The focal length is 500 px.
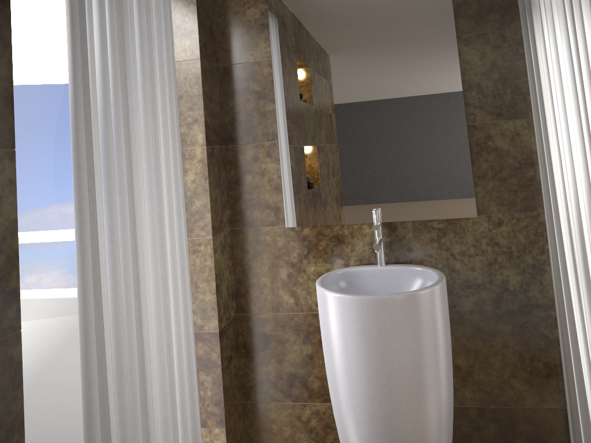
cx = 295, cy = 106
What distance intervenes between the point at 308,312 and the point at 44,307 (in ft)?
3.44

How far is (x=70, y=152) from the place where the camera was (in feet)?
6.61

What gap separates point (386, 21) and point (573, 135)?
83 centimetres

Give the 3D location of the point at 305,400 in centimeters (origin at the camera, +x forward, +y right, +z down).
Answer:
(203, 4, 120)

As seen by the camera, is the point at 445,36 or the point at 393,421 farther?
the point at 445,36

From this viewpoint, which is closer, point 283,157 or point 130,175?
point 130,175

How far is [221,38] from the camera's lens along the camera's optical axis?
2226 mm

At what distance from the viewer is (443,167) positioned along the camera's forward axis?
1.97 m

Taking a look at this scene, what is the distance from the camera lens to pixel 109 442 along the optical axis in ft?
3.66

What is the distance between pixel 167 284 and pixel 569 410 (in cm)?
150

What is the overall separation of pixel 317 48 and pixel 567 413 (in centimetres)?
165

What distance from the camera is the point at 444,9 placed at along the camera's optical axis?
2.02 metres

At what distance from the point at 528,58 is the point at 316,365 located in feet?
4.87

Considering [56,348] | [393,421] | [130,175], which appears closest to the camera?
[130,175]

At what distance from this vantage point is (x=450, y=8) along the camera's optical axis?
201cm

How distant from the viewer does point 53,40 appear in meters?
2.06

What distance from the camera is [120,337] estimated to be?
1.21 m

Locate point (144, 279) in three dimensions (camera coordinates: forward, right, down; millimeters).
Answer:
(1380, -418, 478)

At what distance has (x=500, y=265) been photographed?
1.91 metres

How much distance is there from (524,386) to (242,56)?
171 cm

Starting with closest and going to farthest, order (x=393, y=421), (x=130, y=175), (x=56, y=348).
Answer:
(x=130, y=175) < (x=393, y=421) < (x=56, y=348)

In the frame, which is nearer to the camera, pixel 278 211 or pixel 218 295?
pixel 218 295

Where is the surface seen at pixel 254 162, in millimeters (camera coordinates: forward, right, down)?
(2151, -178, 240)
